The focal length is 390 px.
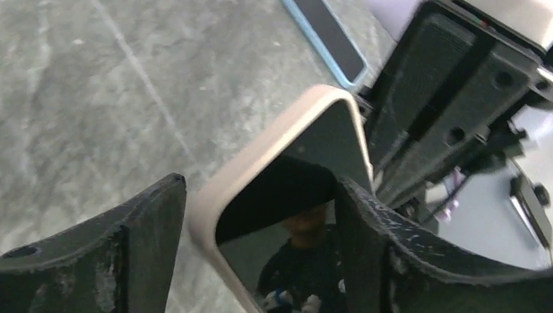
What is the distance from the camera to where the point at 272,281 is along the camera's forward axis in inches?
5.55

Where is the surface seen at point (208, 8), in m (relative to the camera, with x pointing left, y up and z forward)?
(0.070, 0.152, 0.388)

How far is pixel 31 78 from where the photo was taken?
256 mm

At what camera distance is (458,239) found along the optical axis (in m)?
0.586

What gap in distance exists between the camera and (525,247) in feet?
2.525

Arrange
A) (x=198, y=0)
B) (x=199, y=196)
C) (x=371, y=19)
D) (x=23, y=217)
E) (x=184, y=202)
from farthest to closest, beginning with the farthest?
(x=371, y=19), (x=198, y=0), (x=23, y=217), (x=184, y=202), (x=199, y=196)

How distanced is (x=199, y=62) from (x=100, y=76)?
0.098 m

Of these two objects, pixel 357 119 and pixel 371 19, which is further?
pixel 371 19

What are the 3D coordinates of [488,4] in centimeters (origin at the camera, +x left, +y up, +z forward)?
(-9.8, 7.0, 17.4)

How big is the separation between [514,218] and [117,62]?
0.793 meters

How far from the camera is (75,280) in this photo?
68 millimetres

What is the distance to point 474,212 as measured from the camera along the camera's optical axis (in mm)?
656

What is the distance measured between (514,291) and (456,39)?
0.507 ft

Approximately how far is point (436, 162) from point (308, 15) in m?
0.352

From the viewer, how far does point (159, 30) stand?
340mm

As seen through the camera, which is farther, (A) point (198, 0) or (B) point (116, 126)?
(A) point (198, 0)

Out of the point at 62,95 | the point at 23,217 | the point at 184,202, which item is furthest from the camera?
the point at 62,95

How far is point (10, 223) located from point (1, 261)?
7.43 inches

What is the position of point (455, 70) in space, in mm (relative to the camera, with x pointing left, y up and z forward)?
(-83, 40, 177)

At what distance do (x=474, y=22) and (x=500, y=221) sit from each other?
66.8 centimetres

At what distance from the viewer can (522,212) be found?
79.1 cm

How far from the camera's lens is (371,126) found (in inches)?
7.93

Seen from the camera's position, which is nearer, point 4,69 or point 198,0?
point 4,69
